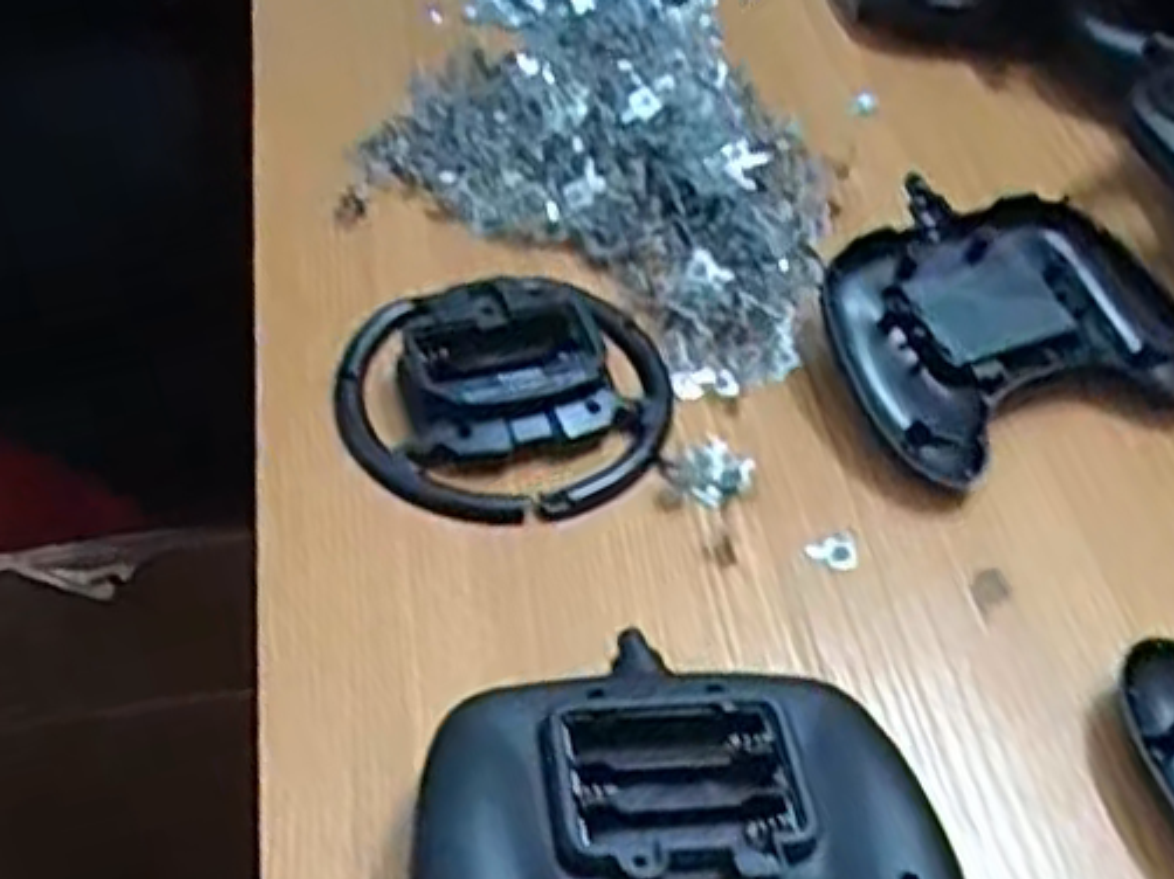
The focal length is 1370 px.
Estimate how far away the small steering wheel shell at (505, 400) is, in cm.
42.0
